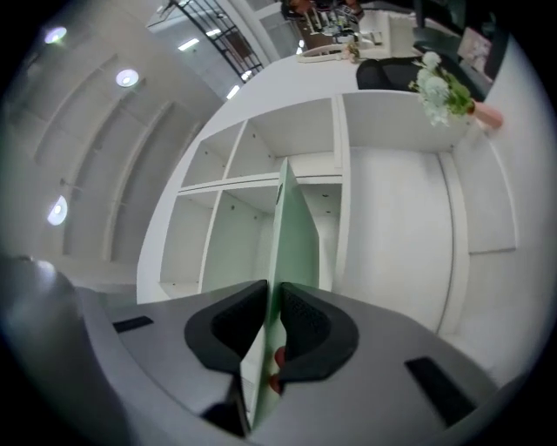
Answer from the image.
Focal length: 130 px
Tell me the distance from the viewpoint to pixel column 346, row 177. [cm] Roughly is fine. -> Pixel column 346, row 177 sits about 22 cm away.
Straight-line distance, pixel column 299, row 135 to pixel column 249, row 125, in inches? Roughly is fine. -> Roughly 8 in in a straight line.
